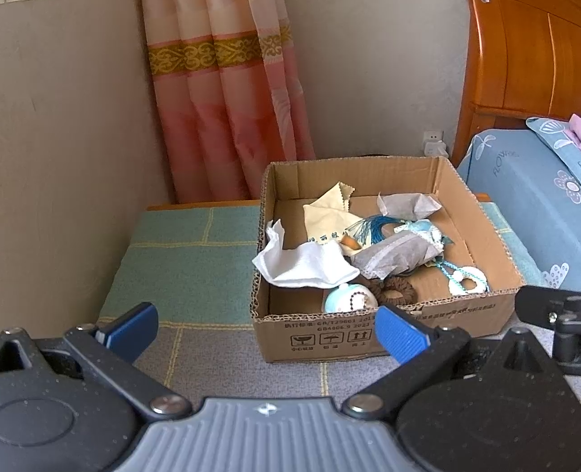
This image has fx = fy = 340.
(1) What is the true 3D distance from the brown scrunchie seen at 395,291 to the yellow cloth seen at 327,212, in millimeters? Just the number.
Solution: 136
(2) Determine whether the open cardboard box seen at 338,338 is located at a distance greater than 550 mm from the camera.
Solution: No
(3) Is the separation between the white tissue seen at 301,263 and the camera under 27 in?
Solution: Yes
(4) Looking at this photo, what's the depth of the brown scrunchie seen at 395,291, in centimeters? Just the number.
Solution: 33.1
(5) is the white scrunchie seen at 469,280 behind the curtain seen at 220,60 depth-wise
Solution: No
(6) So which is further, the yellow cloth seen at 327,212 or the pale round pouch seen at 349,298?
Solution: yellow cloth
